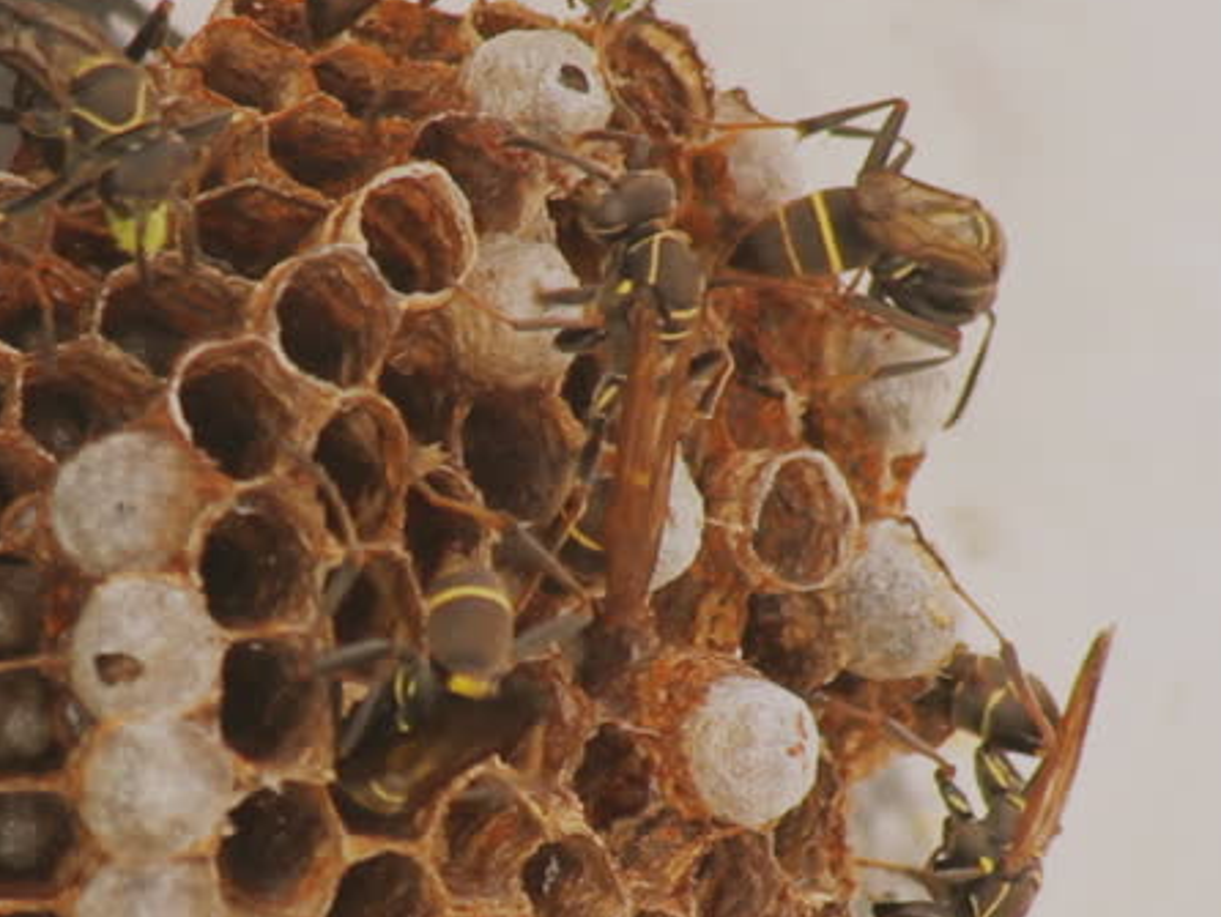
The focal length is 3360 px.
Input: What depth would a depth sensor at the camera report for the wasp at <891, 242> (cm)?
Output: 14
